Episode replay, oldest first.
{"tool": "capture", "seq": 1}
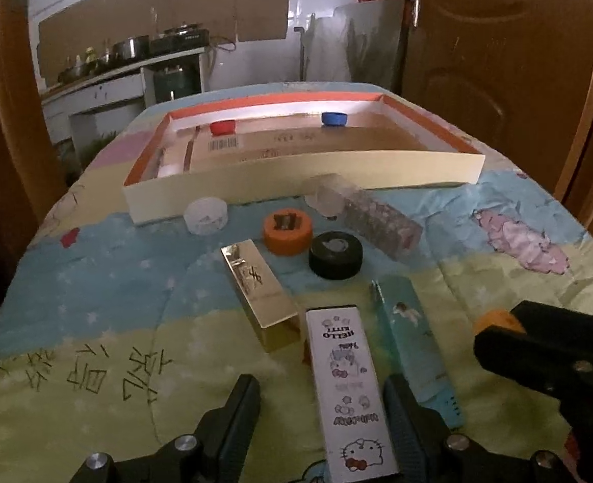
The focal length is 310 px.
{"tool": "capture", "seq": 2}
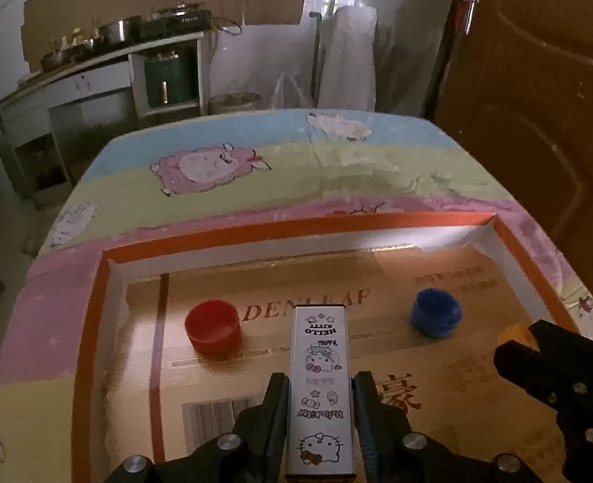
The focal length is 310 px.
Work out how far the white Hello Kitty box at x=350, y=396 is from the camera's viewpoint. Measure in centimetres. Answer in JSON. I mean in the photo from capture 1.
{"result_cm": 10.4}

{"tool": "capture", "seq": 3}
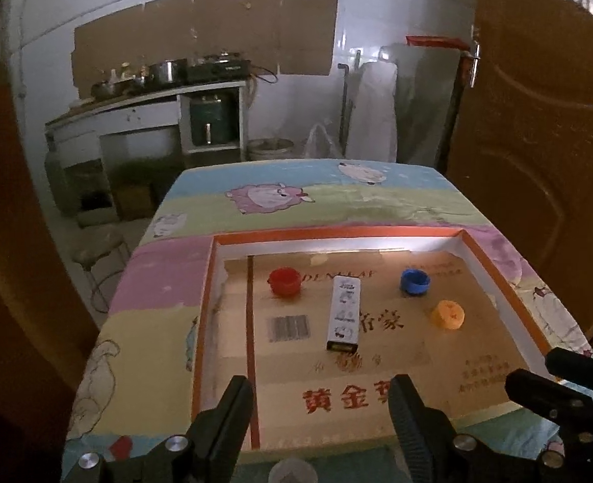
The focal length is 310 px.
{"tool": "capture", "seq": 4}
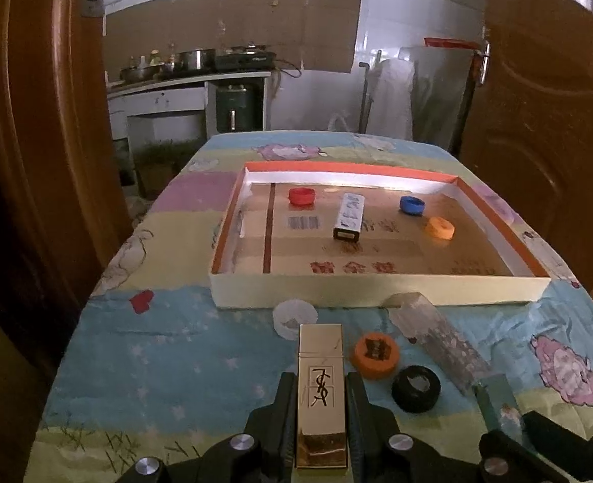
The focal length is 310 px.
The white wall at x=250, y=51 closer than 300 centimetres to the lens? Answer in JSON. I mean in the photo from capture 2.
{"result": true}

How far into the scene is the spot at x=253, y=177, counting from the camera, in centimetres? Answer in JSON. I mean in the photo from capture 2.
{"result_cm": 30.4}

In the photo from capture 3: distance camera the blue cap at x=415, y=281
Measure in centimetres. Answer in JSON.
{"result_cm": 30.3}

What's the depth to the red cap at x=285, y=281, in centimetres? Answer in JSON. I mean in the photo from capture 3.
{"result_cm": 29.1}

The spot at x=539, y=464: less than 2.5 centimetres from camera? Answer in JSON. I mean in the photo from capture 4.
{"result": false}

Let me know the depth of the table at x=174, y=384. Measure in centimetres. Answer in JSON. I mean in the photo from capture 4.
{"result_cm": 17.0}

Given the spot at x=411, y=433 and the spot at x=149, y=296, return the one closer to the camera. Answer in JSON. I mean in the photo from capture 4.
{"result": "spot at x=411, y=433"}

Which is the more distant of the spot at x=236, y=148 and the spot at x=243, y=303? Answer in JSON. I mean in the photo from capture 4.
{"result": "spot at x=236, y=148"}

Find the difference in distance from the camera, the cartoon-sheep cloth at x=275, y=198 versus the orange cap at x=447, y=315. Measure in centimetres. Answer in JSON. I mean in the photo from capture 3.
{"result_cm": 22.0}

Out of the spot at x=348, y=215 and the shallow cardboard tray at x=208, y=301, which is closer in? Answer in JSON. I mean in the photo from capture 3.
{"result": "shallow cardboard tray at x=208, y=301"}

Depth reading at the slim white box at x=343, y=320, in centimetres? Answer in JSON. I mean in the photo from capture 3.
{"result_cm": 24.9}

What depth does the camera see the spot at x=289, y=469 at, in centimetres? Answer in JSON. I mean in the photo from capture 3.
{"result_cm": 15.3}

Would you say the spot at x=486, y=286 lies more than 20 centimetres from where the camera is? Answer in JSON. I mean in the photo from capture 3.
{"result": true}

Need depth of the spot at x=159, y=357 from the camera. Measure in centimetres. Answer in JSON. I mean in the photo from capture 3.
{"result_cm": 23.3}

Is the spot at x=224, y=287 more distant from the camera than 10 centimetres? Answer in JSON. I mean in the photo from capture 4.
{"result": true}

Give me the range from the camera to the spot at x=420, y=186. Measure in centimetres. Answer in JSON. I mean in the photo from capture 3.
{"result_cm": 55.1}

